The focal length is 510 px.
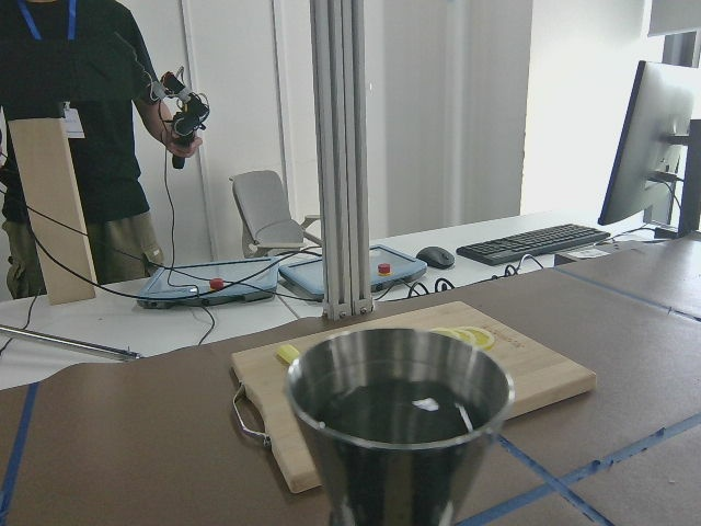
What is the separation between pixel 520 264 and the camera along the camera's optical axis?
1237 mm

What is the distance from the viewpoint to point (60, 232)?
1095mm

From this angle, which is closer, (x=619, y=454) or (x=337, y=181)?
(x=619, y=454)

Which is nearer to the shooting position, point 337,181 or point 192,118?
point 337,181

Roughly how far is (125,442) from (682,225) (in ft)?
3.94

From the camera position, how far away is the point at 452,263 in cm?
126.9

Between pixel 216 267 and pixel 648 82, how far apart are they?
0.99m

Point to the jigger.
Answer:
(401,437)

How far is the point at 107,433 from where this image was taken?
492mm

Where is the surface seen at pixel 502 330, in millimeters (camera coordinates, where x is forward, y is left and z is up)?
(627, -186, -79)

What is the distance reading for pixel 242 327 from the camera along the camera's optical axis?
96.5 cm

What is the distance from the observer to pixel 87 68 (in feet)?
3.42

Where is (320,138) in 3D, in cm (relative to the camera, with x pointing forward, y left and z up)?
(64.2, 3.9, 16.1)

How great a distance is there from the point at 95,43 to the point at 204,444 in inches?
36.44

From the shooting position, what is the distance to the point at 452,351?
8.59 inches

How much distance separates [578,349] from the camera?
0.61 meters

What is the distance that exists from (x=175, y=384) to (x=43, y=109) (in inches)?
30.34

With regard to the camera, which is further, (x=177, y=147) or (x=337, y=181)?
(x=177, y=147)
